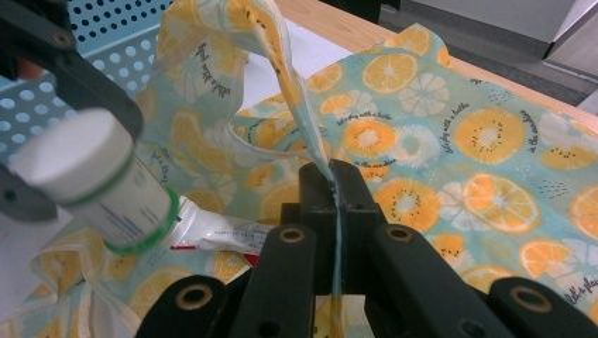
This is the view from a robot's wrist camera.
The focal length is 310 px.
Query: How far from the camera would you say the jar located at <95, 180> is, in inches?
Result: It's about 4.4 in away.
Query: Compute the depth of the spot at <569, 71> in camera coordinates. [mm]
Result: 1251 mm, roughly.
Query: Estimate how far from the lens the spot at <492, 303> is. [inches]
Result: Close to 2.3 in.
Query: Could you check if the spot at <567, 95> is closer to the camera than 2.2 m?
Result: Yes.
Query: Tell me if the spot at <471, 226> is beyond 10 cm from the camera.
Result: Yes.
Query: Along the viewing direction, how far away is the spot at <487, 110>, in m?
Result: I'd estimate 0.250 m.
